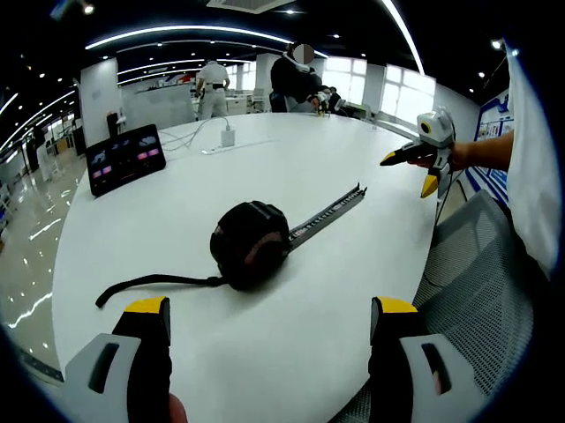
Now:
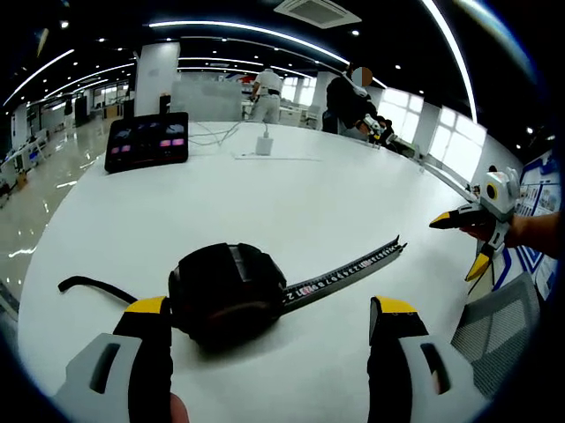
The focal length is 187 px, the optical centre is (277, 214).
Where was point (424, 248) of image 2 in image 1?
[383, 188]
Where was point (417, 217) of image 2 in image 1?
[372, 166]
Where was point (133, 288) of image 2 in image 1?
[168, 273]
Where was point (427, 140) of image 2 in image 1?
[377, 99]
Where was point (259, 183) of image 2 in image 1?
[235, 169]
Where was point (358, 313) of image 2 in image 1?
[343, 241]
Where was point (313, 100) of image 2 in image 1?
[256, 84]
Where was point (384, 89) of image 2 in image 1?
[325, 59]
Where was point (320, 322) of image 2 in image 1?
[317, 251]
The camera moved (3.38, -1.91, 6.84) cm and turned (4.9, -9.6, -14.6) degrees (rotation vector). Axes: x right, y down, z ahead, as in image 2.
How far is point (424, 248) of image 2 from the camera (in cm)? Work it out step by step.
Match in image 1: (383, 188)
Lens distortion: too large to triangulate
Estimated depth ≈ 29.2 cm
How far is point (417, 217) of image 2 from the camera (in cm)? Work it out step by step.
Match in image 1: (372, 166)
Lens distortion: too large to triangulate
Estimated depth ≈ 40.1 cm
